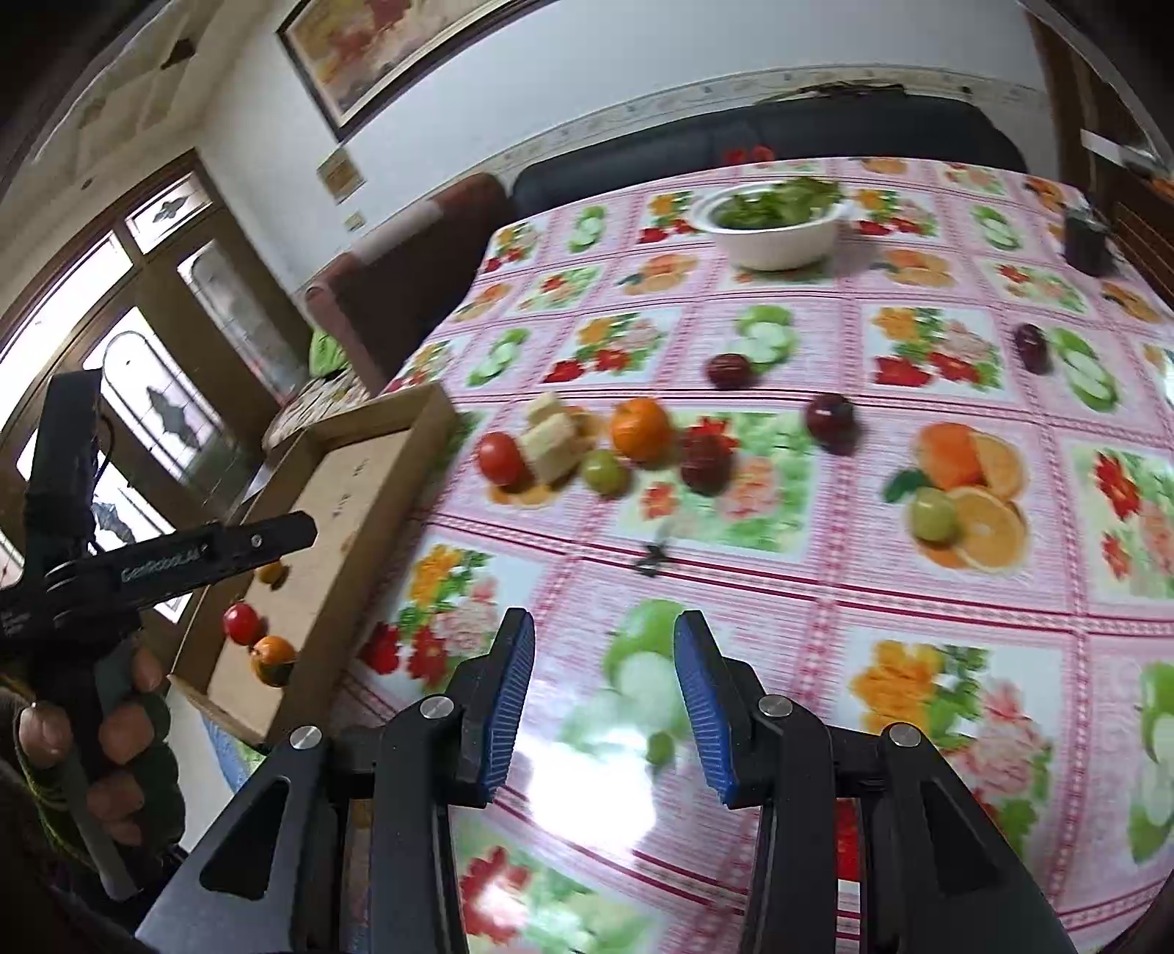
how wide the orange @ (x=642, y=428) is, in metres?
0.033 metres
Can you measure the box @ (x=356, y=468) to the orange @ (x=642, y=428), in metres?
0.283 metres
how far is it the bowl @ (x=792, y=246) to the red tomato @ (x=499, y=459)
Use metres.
0.281 metres
